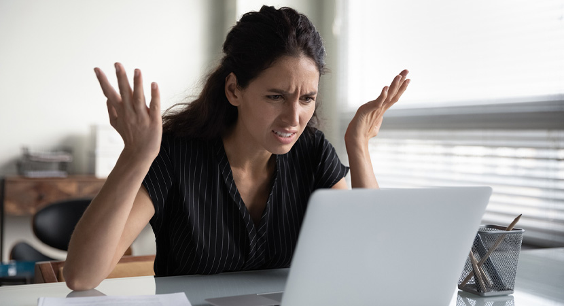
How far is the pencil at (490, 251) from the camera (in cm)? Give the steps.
Opposite edges: (521, 214), (481, 285)
Actual size across the line of sight ~ 14.5 cm
Size in pixels = sqrt((521 - 481)**2 + (285 - 214)**2) = 81 px
Focal length ~ 550 px
Distance = focal length * actual size / size in pixels = 550 * 14.5 / 81 = 98.5 cm
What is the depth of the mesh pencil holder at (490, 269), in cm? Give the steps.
Opposite edges: (497, 225), (484, 296)
Actual size across the line of sight ~ 13.1 cm
Size in pixels = sqrt((497 - 484)**2 + (296 - 225)**2) = 72 px
Distance = focal length * actual size / size in pixels = 550 * 13.1 / 72 = 100.1 cm
